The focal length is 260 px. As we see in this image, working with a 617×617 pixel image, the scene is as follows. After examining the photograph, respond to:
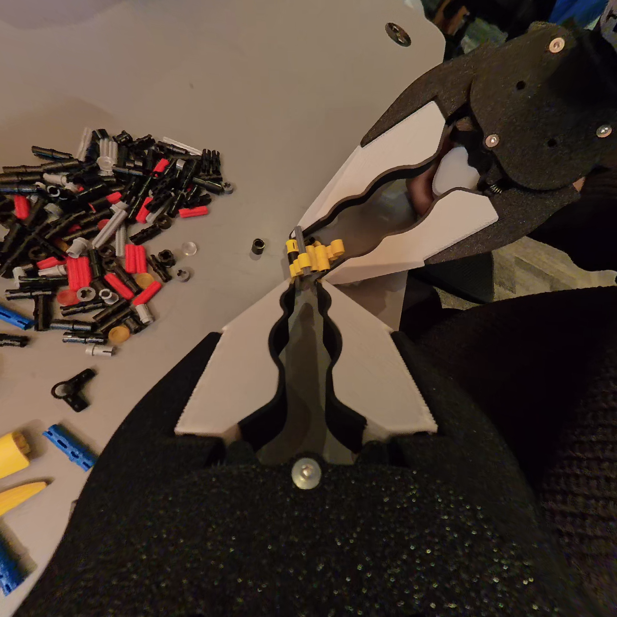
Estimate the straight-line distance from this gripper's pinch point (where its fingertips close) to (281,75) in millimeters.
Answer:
193

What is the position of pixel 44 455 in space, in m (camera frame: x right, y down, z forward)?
(-0.110, 0.061, 0.108)

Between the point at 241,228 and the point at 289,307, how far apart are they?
7.5 cm

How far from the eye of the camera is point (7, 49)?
0.487 ft

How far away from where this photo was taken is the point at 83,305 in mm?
122

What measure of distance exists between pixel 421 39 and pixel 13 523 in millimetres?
523

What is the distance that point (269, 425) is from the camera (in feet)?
0.23

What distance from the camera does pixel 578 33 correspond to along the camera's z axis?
0.12 metres

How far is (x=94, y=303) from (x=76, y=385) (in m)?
0.04

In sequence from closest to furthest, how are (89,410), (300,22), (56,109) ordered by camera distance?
(89,410) → (56,109) → (300,22)

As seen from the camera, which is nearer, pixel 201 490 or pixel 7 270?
pixel 201 490

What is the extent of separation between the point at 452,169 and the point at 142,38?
0.23 metres

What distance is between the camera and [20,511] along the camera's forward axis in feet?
0.33

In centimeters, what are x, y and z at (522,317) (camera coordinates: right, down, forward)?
(16.4, 0.7, 19.9)

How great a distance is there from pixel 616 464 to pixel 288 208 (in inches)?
8.21

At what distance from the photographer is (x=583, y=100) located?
116mm

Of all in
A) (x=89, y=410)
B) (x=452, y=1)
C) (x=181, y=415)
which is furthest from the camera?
(x=452, y=1)

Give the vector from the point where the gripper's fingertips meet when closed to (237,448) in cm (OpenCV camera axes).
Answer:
(-1.6, 4.6, -9.4)

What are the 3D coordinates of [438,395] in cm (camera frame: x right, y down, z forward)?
(3.6, 2.4, 7.2)

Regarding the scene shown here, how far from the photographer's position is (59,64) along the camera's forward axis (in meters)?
0.16

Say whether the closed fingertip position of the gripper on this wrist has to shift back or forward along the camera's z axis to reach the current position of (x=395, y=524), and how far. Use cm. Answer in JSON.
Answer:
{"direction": "back", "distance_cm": 10.7}

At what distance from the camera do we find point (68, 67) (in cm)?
15.8

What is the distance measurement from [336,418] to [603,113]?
174 millimetres

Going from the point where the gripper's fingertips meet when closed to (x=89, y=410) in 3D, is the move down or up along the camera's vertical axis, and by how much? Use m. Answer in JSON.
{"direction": "down", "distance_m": 0.060}

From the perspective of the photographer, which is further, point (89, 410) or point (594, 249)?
point (594, 249)

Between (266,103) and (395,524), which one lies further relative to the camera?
(266,103)

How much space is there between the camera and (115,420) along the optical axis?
0.12m
